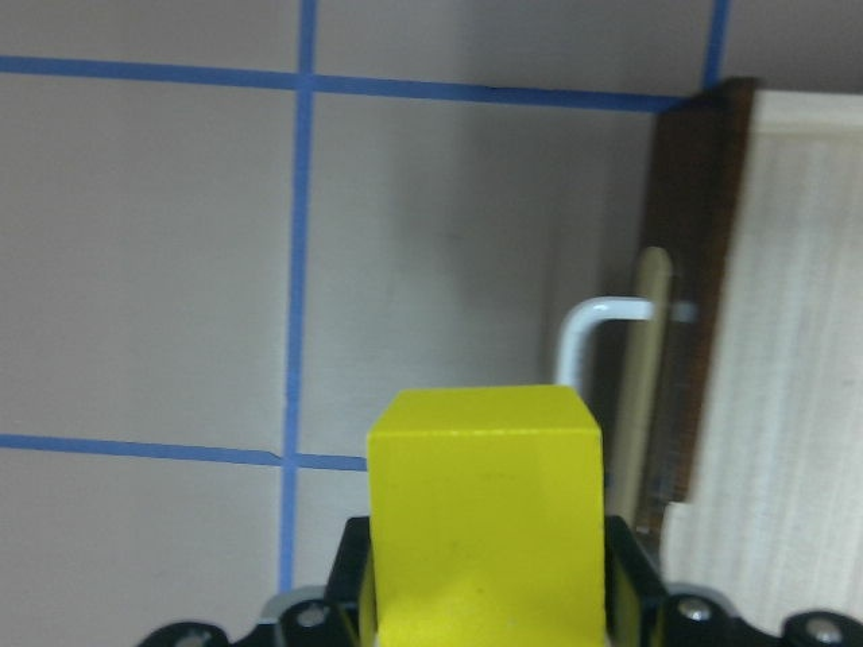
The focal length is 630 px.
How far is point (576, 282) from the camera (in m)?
0.387
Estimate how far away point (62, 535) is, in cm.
41.9
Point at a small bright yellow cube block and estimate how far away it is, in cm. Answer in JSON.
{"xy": [487, 475], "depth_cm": 13.1}
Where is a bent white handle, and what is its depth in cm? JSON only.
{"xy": [603, 309], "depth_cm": 34.4}
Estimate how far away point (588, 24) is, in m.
0.360
